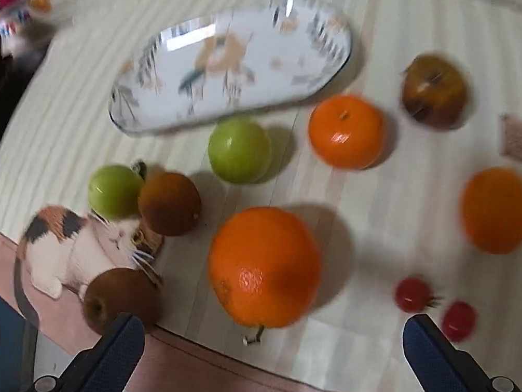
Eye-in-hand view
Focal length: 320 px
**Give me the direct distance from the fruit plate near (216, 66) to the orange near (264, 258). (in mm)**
243 millimeters

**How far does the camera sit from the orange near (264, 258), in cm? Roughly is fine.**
19 centimeters

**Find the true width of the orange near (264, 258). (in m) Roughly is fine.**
0.07 meters

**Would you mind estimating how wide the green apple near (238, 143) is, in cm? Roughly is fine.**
5 centimeters

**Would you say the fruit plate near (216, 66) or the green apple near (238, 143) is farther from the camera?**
the fruit plate

